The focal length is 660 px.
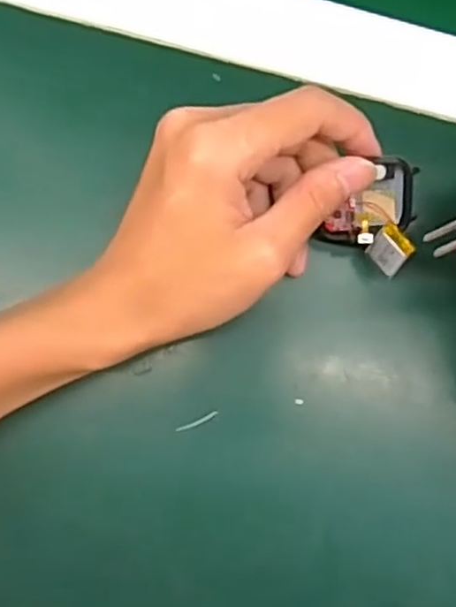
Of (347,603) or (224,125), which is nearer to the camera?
(224,125)

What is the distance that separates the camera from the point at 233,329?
337mm

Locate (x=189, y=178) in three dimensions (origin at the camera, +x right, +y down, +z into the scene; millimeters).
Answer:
(-14, -46, 263)

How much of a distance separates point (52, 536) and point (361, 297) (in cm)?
19.4

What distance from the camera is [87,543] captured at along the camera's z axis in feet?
1.056

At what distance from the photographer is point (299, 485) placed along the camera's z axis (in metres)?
0.331

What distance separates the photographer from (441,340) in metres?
0.337

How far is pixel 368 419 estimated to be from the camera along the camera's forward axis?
333 mm

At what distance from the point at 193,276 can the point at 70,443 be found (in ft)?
0.378

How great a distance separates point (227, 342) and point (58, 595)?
15.0 cm

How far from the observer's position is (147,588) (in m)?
0.325

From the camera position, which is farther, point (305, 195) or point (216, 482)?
point (216, 482)

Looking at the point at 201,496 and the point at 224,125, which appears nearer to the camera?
the point at 224,125

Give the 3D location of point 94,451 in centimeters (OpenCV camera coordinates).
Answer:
(-6.6, 7.4, 32.7)

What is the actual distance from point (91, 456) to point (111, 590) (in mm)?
69

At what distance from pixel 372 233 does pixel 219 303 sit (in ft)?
0.284

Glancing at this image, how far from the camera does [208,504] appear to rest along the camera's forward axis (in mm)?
332

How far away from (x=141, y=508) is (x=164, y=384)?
0.209 ft

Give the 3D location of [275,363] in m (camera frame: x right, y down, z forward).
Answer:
(0.025, 0.032, 0.334)

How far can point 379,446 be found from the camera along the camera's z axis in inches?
13.12

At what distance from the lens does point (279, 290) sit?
13.20 inches
